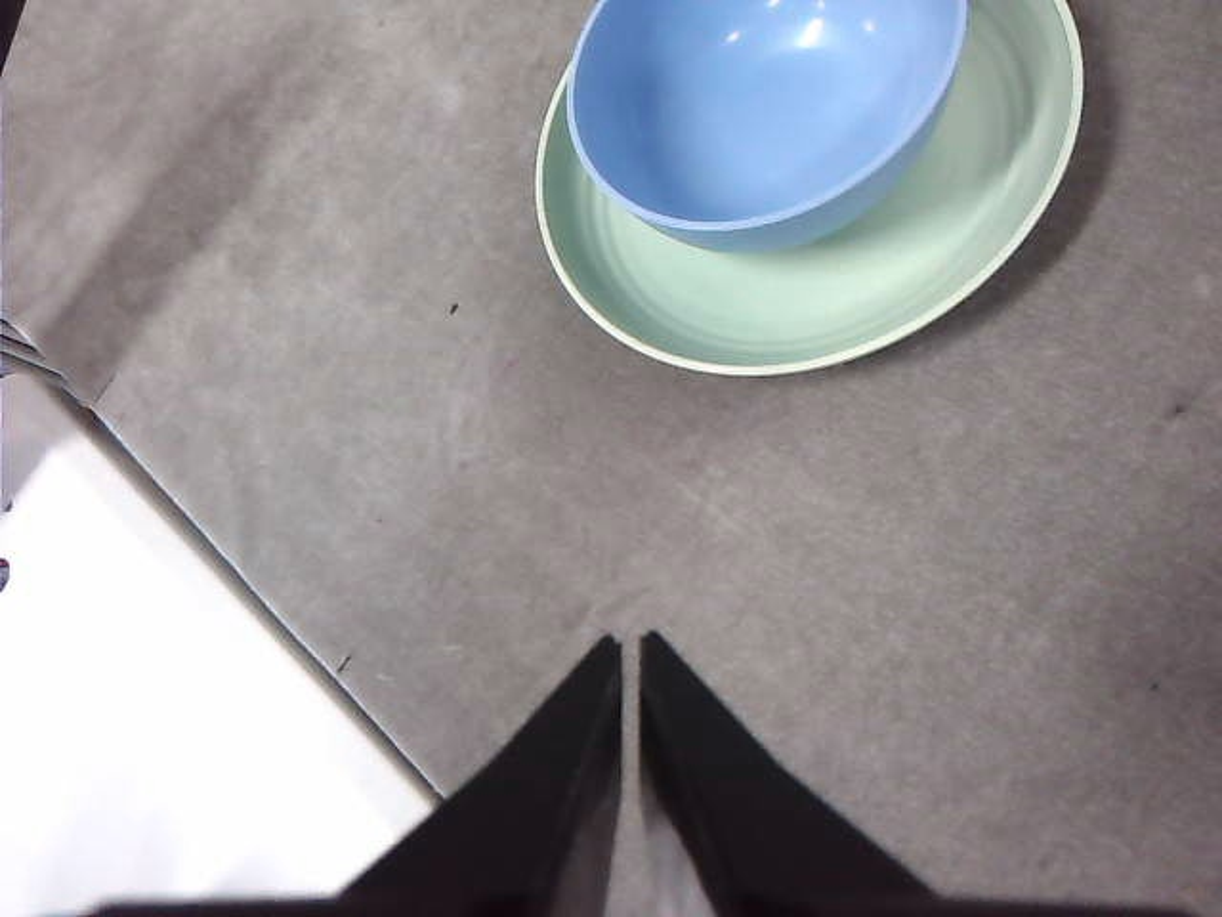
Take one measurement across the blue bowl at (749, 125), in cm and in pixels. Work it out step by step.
Real size ~ 12.3 cm
Edge pixels: (569, 125), (932, 125)
Size in pixels = 932 - 569 = 363 px
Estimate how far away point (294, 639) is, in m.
0.364
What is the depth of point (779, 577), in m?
0.296
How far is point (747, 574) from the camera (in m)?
0.300
